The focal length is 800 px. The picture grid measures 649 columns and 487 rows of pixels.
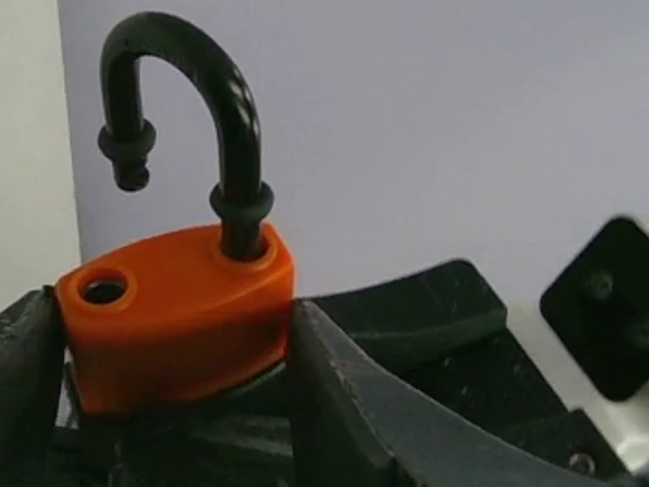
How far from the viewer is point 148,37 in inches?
4.54

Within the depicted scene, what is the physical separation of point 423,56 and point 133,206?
315 millimetres

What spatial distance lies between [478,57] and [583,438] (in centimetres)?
54.4

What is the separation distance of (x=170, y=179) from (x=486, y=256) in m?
0.306

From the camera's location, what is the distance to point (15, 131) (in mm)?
627

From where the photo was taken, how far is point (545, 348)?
24.2 centimetres

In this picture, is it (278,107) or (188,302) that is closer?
(188,302)

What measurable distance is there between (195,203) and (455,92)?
0.864 feet

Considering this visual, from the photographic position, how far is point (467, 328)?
0.727 ft

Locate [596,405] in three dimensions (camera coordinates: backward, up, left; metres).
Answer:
(-0.229, -0.043, -0.072)

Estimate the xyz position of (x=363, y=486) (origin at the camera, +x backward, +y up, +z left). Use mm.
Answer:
(-77, -23, -3)

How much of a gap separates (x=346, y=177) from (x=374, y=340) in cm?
54.5

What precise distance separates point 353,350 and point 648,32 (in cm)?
64.1

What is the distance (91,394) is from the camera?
0.438ft

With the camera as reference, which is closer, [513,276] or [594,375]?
[594,375]

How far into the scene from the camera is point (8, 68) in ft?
2.013

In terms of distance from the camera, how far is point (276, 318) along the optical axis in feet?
0.452

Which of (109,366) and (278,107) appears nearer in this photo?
(109,366)

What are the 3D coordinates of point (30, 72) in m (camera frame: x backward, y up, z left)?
(-0.644, 0.146, 0.250)

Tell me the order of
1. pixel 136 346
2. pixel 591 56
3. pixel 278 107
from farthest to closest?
1. pixel 278 107
2. pixel 591 56
3. pixel 136 346

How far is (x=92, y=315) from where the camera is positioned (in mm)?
127

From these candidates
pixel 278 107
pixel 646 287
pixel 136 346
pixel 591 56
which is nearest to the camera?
pixel 136 346

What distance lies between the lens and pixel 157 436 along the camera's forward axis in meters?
0.137
